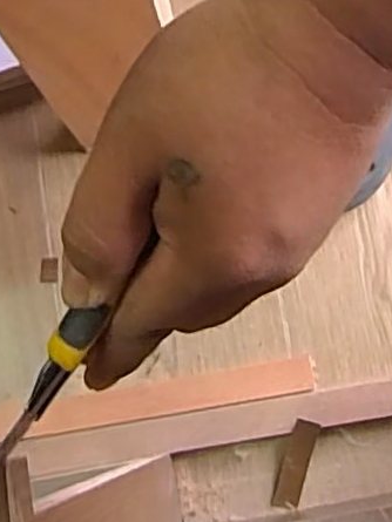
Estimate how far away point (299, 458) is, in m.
0.628
